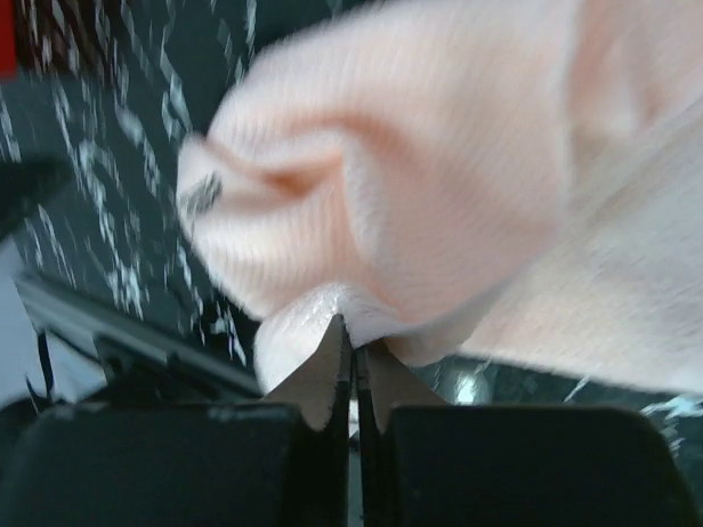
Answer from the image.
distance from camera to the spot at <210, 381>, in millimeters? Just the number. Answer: 389
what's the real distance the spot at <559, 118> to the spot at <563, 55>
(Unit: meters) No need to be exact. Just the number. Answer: 0.02
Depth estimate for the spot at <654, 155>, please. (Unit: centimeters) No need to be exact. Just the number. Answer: 15
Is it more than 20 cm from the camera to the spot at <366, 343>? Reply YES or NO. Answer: NO
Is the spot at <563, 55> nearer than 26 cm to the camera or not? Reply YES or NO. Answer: YES
